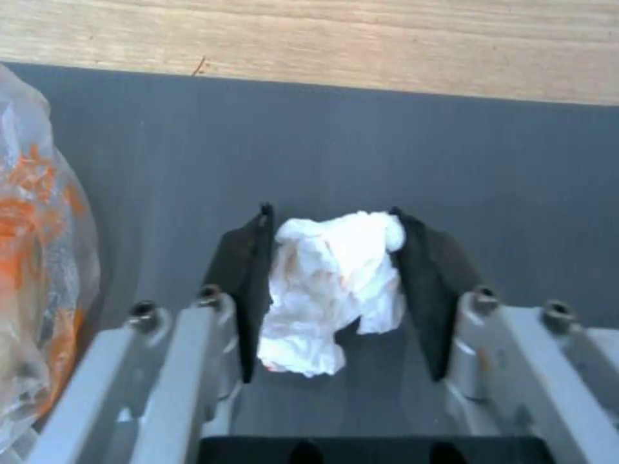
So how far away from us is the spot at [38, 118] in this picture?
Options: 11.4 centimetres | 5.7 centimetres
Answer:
11.4 centimetres
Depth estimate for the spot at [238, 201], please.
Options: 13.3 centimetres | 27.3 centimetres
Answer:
13.3 centimetres
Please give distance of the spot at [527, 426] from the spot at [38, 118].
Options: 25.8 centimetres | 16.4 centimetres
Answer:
16.4 centimetres
